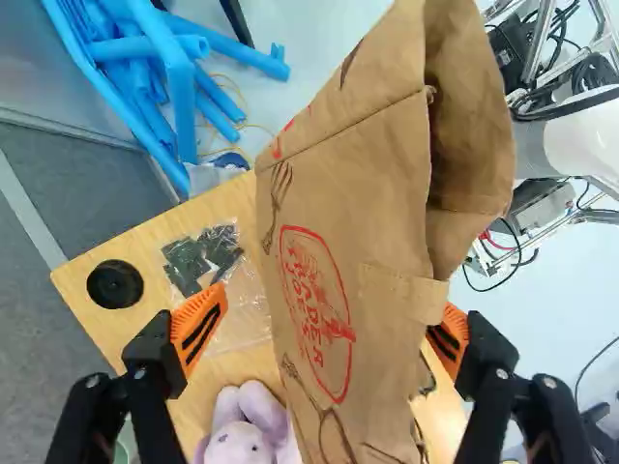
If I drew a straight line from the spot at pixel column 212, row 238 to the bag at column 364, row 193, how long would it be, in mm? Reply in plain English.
The direct distance between the spot at pixel column 212, row 238 and the bag at column 364, row 193 works out to 348 millimetres.
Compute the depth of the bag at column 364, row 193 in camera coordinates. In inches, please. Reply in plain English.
Seen from the camera, the bag at column 364, row 193 lies at a depth of 4.9 inches.
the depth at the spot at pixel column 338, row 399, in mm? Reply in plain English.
Looking through the camera, the spot at pixel column 338, row 399 is about 185 millimetres away.
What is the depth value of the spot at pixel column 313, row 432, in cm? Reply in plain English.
The spot at pixel column 313, row 432 is at a depth of 23.0 centimetres.
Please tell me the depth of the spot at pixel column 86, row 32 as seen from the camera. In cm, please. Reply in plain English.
In camera coordinates, the spot at pixel column 86, row 32 has a depth of 76.4 centimetres.
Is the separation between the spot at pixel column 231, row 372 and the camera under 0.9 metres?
yes
